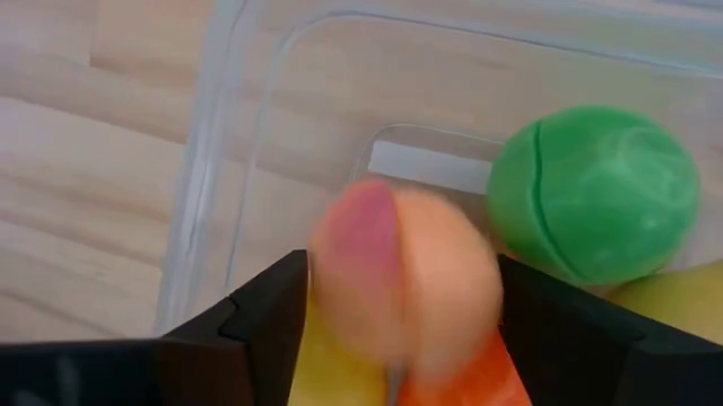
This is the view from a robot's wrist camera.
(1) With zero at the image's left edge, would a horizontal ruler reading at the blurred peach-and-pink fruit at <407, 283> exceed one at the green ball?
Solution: no
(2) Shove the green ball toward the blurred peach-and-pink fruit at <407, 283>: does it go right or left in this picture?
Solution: left
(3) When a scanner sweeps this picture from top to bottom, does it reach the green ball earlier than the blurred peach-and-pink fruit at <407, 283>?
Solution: yes
